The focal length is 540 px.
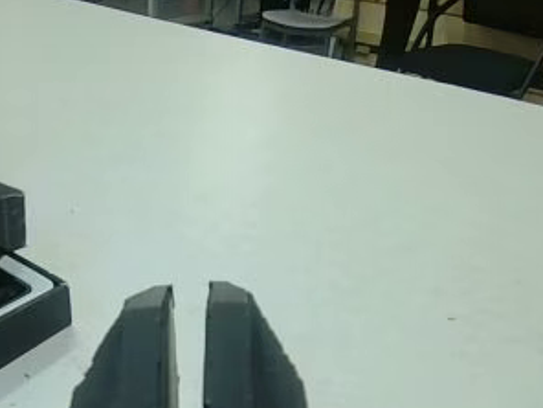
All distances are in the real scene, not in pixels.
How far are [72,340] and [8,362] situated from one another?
0.090 ft

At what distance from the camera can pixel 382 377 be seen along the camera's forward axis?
0.22 m

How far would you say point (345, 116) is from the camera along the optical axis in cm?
51.0

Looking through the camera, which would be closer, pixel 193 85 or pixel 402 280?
pixel 402 280

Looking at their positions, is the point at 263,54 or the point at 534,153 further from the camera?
the point at 263,54

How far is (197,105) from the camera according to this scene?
19.64 inches

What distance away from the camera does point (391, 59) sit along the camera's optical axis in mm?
2607

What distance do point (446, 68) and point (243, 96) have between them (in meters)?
2.00

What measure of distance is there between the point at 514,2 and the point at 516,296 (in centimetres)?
273.1

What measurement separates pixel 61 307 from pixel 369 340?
0.436 feet

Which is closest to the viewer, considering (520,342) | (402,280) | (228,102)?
(520,342)

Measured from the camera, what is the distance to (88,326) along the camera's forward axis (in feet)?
0.72

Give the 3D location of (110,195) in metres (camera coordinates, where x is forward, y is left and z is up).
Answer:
(0.330, 0.097, 0.006)

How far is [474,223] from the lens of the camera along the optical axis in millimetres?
356

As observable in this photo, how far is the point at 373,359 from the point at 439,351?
0.03m

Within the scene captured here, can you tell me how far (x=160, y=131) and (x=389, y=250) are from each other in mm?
212

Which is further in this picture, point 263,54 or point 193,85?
point 263,54

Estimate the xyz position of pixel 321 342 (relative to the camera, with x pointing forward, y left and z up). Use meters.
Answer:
(0.234, -0.022, -0.059)

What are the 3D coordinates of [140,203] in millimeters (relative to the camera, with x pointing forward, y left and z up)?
(327, 78, 2)

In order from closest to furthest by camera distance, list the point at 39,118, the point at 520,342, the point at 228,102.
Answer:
the point at 520,342, the point at 39,118, the point at 228,102

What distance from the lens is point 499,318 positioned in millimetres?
269

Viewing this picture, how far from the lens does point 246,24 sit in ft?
12.88

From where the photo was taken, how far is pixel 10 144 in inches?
15.05
